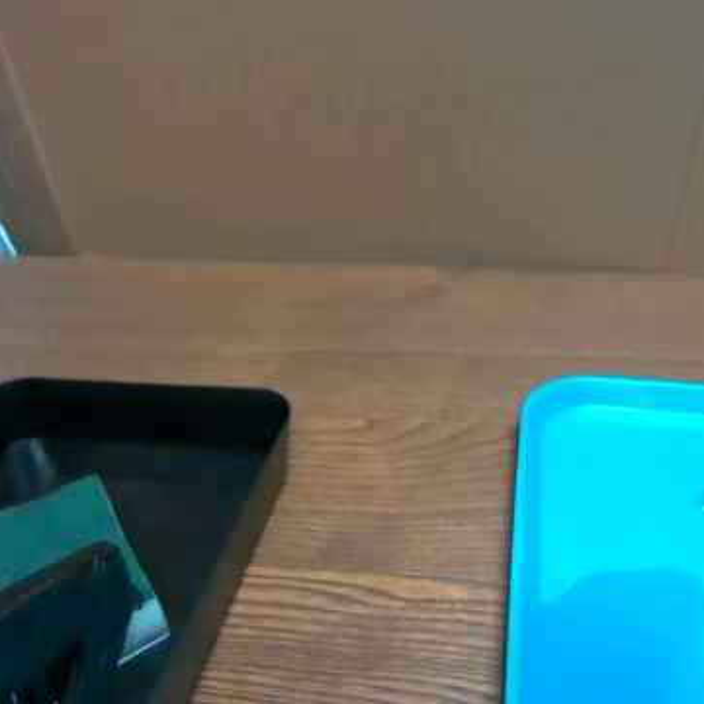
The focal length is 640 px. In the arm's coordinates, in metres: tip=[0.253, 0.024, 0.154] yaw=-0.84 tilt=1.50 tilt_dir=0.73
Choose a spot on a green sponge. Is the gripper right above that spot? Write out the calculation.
Green sponge: pixel (26, 536)
Going straight down, the gripper lands: below the image
Gap right in the image ≈ -0.182 m
Gap up in the image ≈ 0.135 m
Image right, in the arm's axes = (cos(yaw), sin(yaw)) = (cos(-0.84), sin(-0.84)) = (0.667, -0.745)
Image up, in the arm's axes = (-sin(yaw), cos(yaw)) = (0.745, 0.667)
Move = gap right × image right + gap up × image up = -0.182 × (0.667, -0.745) + 0.135 × (0.745, 0.667) = (-0.021, 0.226) m
Target = tip + move = (0.253, 0.024) + (-0.021, 0.226) = (0.232, 0.250) m
Distance to move = √((-0.021)² + 0.226²) = 0.227 m
Lined up (within 0.02 m)? 0.227 ≥ 0.02, so no
